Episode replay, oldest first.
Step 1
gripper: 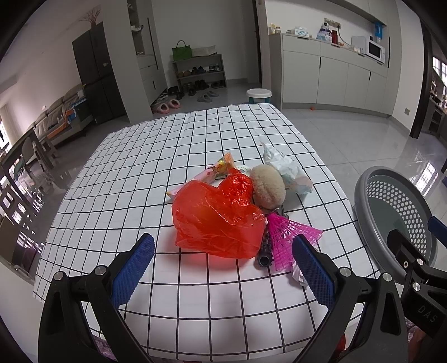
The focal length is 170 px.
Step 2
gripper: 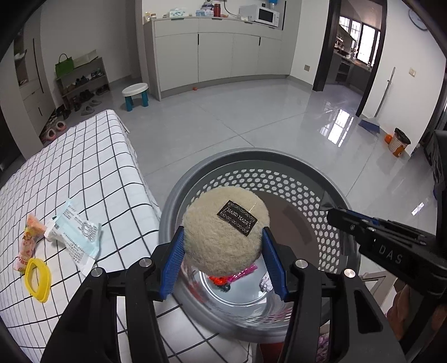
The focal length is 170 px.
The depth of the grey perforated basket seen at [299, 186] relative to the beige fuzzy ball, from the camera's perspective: farther.
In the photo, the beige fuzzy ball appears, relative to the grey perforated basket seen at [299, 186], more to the left.
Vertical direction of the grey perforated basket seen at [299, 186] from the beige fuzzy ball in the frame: up
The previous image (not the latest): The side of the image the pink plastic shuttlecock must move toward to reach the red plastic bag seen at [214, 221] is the left.
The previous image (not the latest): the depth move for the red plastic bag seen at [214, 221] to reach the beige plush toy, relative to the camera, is farther
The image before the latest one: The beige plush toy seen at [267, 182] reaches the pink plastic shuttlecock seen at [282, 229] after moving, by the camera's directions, 0.6 in to the right, 2.3 in down and 1.0 in back.
